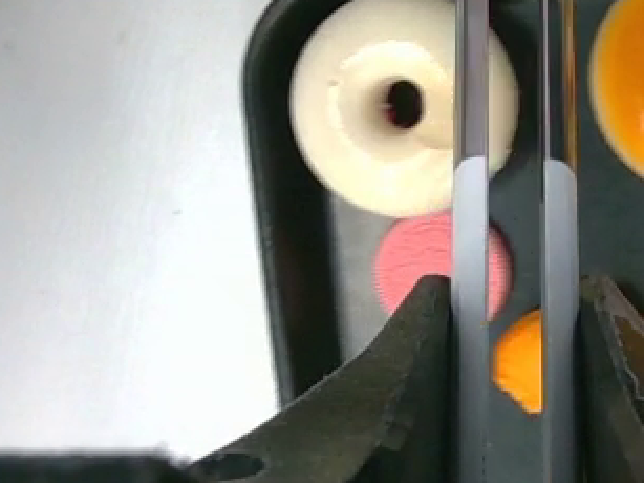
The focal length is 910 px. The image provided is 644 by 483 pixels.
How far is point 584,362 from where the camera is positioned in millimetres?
116

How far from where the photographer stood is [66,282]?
1.155 ft

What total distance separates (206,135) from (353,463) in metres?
0.256

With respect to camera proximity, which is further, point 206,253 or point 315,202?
point 206,253

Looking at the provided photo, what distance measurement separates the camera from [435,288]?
0.440 ft

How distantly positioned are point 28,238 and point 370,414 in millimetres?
284

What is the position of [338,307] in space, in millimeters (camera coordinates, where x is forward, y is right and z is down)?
(317, 7, 22)

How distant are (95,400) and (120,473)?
32.8cm

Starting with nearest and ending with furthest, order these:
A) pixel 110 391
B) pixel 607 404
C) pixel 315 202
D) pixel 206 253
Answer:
pixel 607 404 → pixel 315 202 → pixel 206 253 → pixel 110 391

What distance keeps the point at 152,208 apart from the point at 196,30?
2.52 inches

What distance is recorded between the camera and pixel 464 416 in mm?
121

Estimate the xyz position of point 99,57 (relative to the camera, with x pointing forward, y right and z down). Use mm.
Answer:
(333, -74, -64)

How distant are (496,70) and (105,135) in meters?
0.151

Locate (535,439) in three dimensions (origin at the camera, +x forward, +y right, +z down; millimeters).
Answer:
(300, 72, 67)

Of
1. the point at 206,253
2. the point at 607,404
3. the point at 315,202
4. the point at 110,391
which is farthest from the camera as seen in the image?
the point at 110,391

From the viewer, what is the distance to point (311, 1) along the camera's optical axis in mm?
282

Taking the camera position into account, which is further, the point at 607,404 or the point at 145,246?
the point at 145,246

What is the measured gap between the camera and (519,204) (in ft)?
0.946

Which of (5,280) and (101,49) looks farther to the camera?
(5,280)

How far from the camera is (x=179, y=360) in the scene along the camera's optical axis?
342 millimetres

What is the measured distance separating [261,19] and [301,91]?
2.6cm

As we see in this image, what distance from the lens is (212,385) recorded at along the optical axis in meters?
0.339

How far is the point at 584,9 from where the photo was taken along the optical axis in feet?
0.890
